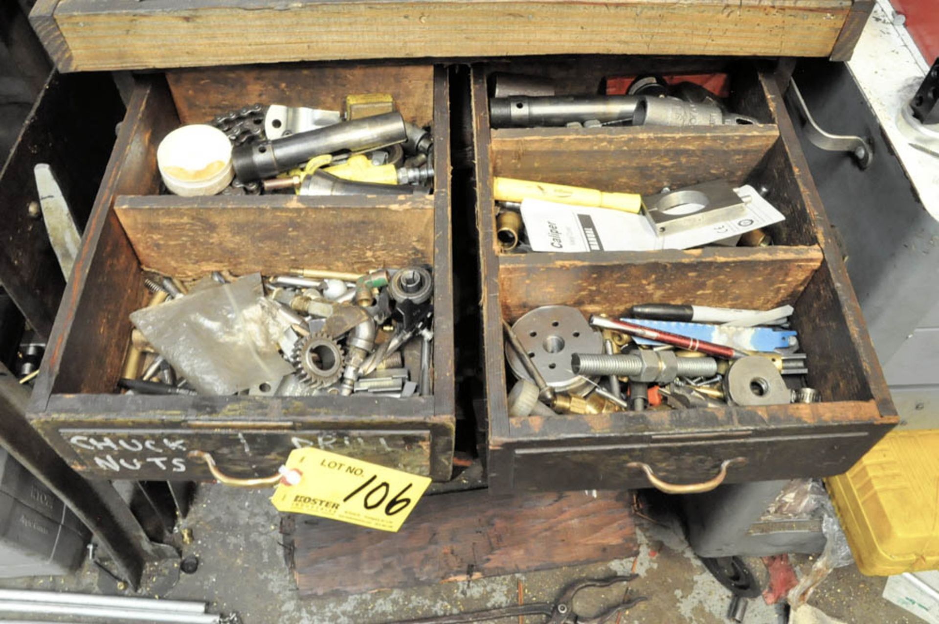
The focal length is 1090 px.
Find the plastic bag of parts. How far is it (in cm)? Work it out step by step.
Position in the image: (217, 337)
Edges: (130, 318), (288, 364)
Span in pixels = sqrt((288 - 130)^2 + (364 - 318)^2) = 165 px
Real span: about 14.7 cm
Distance from the camera = focal length * real span / span in pixels = 1090 * 14.7 / 165 = 97.1 cm
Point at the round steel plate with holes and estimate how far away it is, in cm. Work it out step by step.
Position in the image: (554, 345)
Edges: (535, 308), (578, 390)
Span in pixels = sqrt((578 - 535)^2 + (390 - 308)^2) = 93 px
Real span: about 8.3 cm
Distance from the camera = focal length * real span / span in pixels = 1090 * 8.3 / 93 = 97.3 cm
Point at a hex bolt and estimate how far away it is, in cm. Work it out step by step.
Position in the image: (644, 365)
Edges: (571, 364), (716, 367)
Span in pixels = sqrt((716 - 571)^2 + (367 - 364)^2) = 145 px
Real span: about 12.6 cm
Distance from the camera = focal length * real span / span in pixels = 1090 * 12.6 / 145 = 94.7 cm
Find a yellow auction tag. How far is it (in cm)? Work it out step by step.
Position in the image: (347, 489)
Edges: (281, 479), (417, 500)
Span in pixels = sqrt((417 - 281)^2 + (500 - 479)^2) = 138 px
Real span: about 11.6 cm
Distance from the camera = focal length * real span / span in pixels = 1090 * 11.6 / 138 = 91.6 cm
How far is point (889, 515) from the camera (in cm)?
113.5
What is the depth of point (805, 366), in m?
0.971
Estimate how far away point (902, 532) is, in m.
1.124
